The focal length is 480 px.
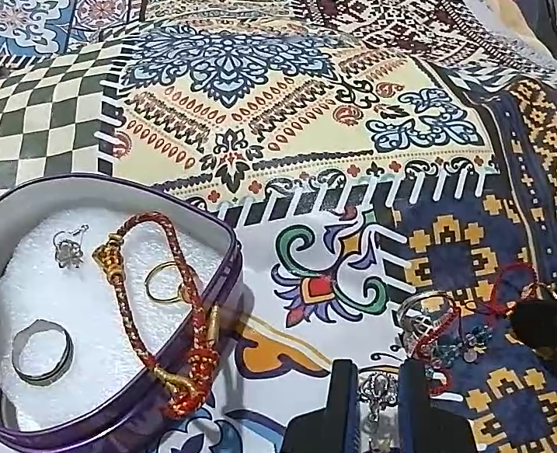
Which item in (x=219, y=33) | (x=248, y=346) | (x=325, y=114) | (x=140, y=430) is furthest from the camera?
(x=219, y=33)

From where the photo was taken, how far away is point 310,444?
0.278ft

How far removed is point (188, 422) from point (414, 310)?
9.5 cm

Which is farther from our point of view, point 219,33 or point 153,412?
point 219,33

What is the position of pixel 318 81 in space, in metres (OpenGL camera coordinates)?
(0.018, 0.072, -0.229)

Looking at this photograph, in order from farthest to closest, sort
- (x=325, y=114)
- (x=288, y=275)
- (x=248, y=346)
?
(x=325, y=114)
(x=288, y=275)
(x=248, y=346)

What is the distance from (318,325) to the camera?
168mm

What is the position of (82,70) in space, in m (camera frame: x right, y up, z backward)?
(-0.110, 0.084, -0.236)

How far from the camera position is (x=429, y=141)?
0.656 feet

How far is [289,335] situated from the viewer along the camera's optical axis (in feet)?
0.54

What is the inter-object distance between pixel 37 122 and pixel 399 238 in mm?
183

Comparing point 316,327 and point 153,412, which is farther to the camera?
point 316,327

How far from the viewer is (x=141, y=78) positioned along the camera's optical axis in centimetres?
22.3

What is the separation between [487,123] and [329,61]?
8.8cm

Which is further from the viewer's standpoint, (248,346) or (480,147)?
(480,147)

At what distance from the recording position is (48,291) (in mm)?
151

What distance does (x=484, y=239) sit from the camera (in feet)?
0.62

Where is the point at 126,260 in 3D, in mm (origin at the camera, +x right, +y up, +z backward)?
(-54, -11, -161)

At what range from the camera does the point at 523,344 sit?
163 mm

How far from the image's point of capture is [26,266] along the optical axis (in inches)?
6.29

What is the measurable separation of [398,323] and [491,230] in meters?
0.06

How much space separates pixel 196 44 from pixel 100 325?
17.2 centimetres

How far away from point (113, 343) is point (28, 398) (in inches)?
1.32
